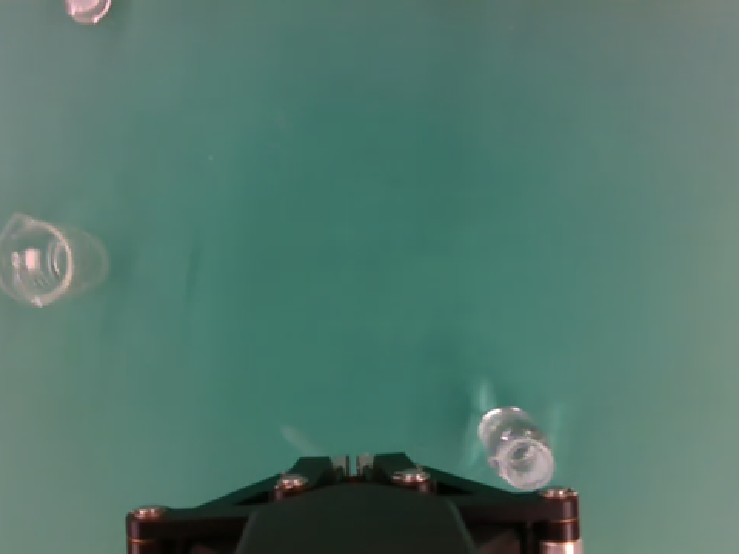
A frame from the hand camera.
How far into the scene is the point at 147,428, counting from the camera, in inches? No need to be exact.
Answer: 23 in.
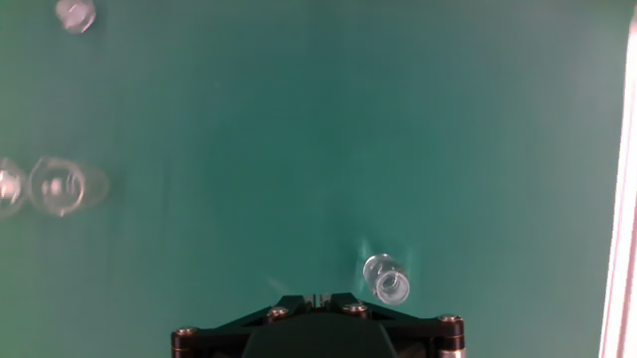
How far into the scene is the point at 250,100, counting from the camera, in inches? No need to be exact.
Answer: 22 in.
